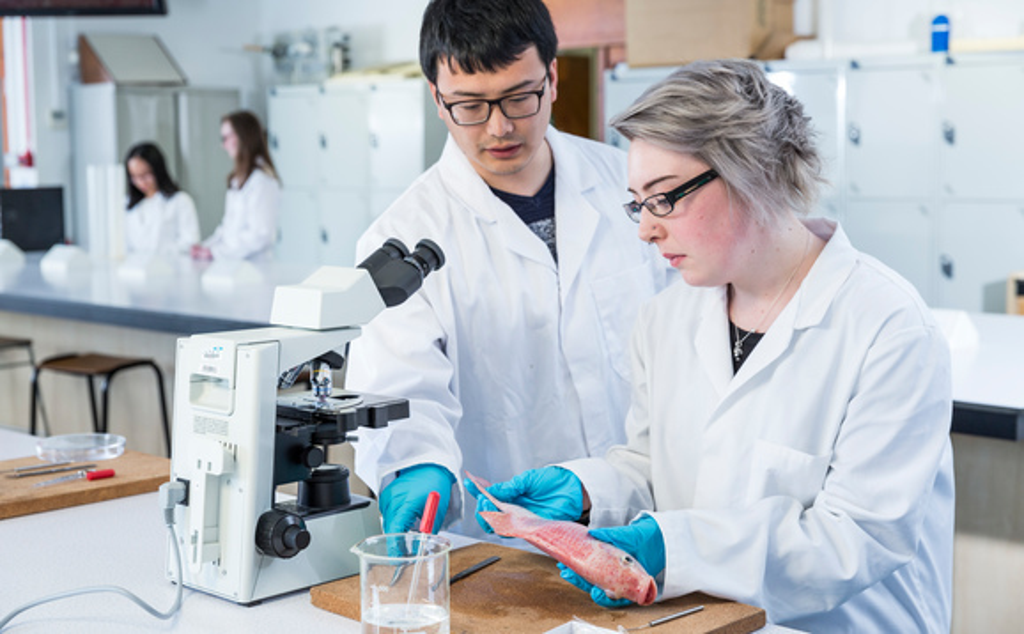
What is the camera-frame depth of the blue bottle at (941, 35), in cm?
539.1
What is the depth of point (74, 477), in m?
1.90
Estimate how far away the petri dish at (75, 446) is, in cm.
204.5
